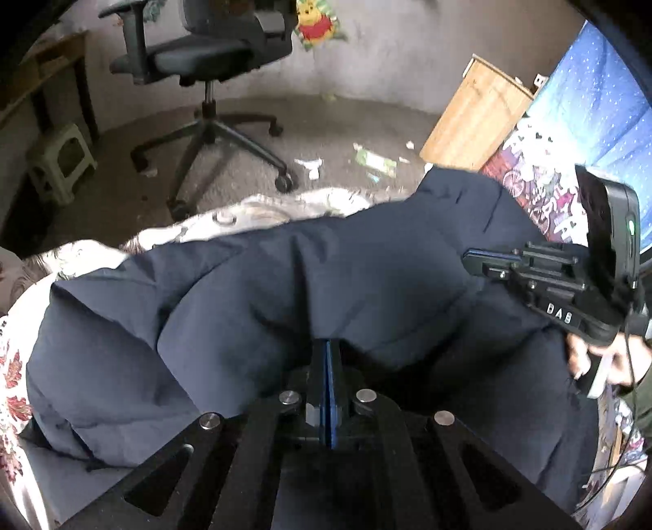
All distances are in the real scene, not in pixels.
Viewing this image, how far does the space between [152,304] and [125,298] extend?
0.020 m

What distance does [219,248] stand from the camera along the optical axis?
13.0cm

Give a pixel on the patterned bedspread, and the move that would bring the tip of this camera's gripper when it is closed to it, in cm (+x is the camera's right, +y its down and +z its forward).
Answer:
[212,228], offset (-9.0, -8.0, 5.8)

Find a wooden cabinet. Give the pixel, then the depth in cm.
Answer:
(476, 118), 82.1 cm

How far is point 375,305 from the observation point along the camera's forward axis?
0.128 metres

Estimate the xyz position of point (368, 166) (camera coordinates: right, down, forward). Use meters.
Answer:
(0.206, -0.532, 1.036)

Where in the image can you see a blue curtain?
(591,118)

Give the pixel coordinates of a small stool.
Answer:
(61, 163)

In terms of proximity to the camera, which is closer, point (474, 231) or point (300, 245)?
point (300, 245)

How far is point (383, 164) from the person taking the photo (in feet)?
3.552

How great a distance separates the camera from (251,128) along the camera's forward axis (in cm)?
97.4

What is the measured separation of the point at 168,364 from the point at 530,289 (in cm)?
22.5

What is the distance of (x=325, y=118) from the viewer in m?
1.178

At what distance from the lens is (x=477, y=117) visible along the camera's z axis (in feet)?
2.668

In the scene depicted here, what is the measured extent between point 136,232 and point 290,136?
787 millimetres

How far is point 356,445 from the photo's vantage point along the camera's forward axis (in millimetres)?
68

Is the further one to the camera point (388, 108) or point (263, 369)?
point (388, 108)

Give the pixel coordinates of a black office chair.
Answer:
(212, 52)

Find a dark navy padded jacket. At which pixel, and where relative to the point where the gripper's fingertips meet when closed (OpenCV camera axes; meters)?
(285, 293), offset (-0.018, -0.030, -0.008)

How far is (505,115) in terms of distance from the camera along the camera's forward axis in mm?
684

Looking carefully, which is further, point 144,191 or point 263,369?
point 144,191

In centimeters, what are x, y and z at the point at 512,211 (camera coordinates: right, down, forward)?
(21.3, -8.1, 21.3)

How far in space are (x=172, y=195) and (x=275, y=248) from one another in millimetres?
670
